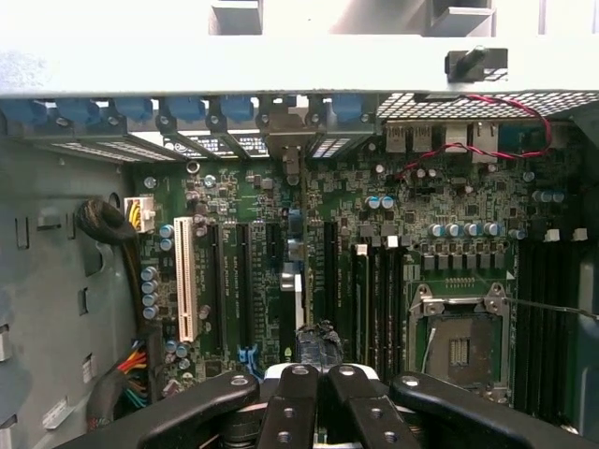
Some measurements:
Along the camera's viewing axis, the point at (269, 58) is 0.108 m out.
The real-world distance between the point at (422, 243) and the point at (269, 58) is approximately 0.196 m.
Depth-wise, of the point at (48, 289) and the point at (367, 242), the nearer is the point at (48, 289).
